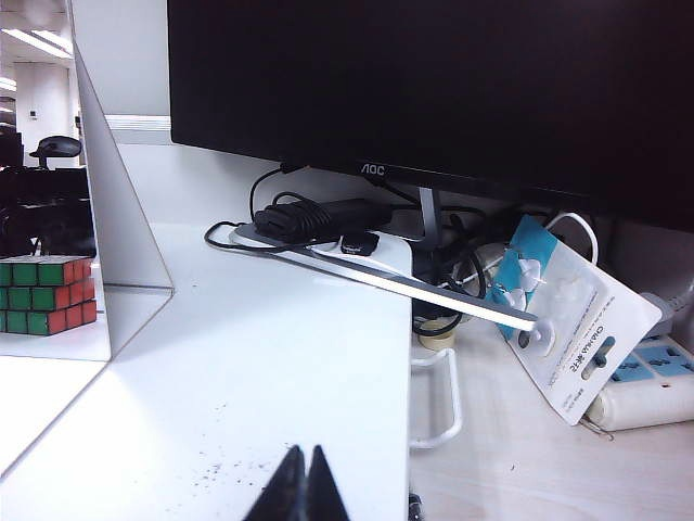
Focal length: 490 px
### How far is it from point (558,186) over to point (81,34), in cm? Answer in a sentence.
The estimated distance from point (81,34) to point (558,186) is 59.6 cm.

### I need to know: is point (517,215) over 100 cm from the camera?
no

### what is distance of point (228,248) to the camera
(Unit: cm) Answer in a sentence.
The distance between the lens and point (228,248) is 49.9 cm.

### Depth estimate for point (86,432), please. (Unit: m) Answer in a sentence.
Looking through the camera, point (86,432) is about 0.268 m away.

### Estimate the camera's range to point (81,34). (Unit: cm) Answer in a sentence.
Point (81,34) appears at a camera distance of 61.9 cm.

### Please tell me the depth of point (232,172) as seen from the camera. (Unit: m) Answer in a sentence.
Seen from the camera, point (232,172) lies at a depth of 0.624 m.

